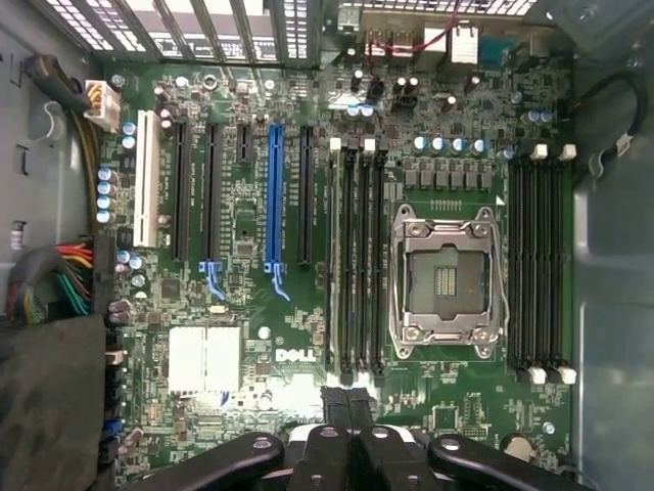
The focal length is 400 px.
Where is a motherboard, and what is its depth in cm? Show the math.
Location: (339, 225)
Edges: (117, 272), (568, 263)
Size in pixels = √((568 − 117)² + (272 − 263)²) = 451 px
Physical size ≈ 30.2 cm
Depth = focal length × physical size / size in pixels = 400 × 30.2 / 451 = 26.8 cm
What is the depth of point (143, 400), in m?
0.261
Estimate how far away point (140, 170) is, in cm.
25.1
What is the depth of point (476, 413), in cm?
27.3
